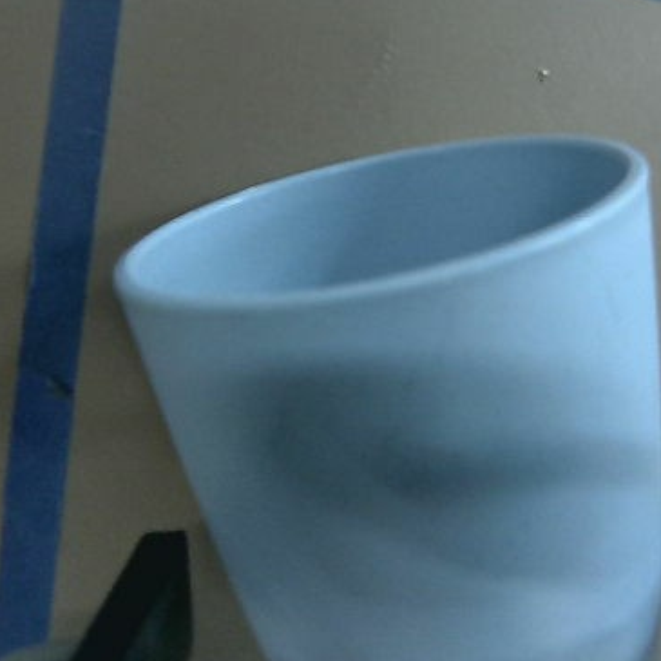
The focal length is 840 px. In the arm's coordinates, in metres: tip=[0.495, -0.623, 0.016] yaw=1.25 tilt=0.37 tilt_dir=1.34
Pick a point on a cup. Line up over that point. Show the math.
Cup: at (428, 421)
Where the gripper would land: (440, 549)
Gap right in the image ≈ -0.013 m
Gap up in the image ≈ 0.033 m
Image right, in the arm's axes = (cos(yaw), sin(yaw)) = (cos(1.25), sin(1.25)) = (0.315, 0.949)
Image up, in the arm's axes = (-sin(yaw), cos(yaw)) = (-0.949, 0.315)
Move = gap right × image right + gap up × image up = -0.013 × (0.315, 0.949) + 0.033 × (-0.949, 0.315) = (-0.035, -0.002) m
Target = tip + move = (0.495, -0.623) + (-0.035, -0.002) = (0.460, -0.625) m
Length of the move = √((-0.035)² + (-0.002)²) = 0.035 m
Lined up to begin with (within 0.02 m)? 0.035 ≥ 0.02, so no
